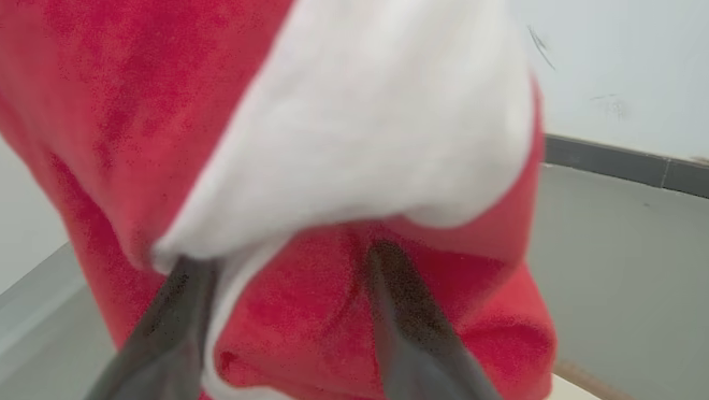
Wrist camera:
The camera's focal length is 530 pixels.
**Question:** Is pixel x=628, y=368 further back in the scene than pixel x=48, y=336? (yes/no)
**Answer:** no

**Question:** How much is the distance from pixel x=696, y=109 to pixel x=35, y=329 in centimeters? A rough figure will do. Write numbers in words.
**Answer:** eighty-six centimetres

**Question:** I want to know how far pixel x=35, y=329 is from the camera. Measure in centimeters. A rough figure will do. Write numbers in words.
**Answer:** seventy centimetres

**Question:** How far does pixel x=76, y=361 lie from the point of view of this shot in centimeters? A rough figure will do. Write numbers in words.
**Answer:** sixty-six centimetres

